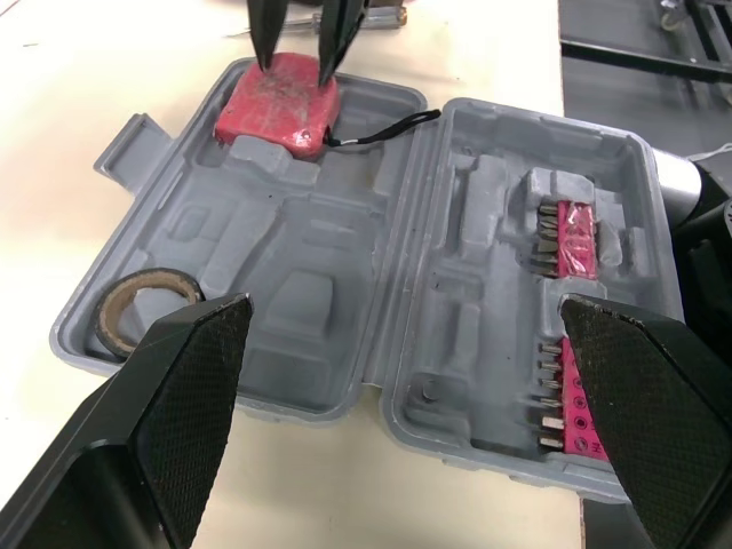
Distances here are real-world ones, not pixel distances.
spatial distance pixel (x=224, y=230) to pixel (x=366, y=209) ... 3 inches
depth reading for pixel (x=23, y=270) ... 8 inches
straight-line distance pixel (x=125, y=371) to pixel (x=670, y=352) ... 3 inches
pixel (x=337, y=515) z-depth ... 6 inches
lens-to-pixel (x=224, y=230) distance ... 8 inches
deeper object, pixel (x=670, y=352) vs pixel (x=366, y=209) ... pixel (x=366, y=209)
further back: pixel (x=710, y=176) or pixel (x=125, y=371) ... pixel (x=710, y=176)
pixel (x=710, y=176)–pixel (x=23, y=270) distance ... 18 inches
